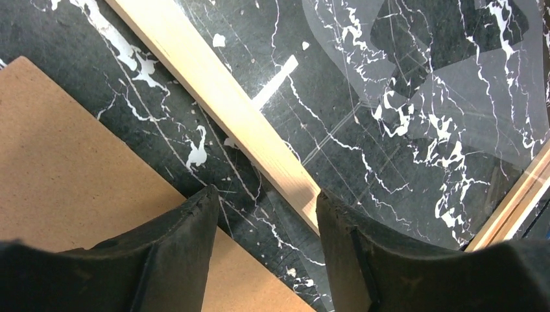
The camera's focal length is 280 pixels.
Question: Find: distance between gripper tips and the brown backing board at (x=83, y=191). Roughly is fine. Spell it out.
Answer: eight centimetres

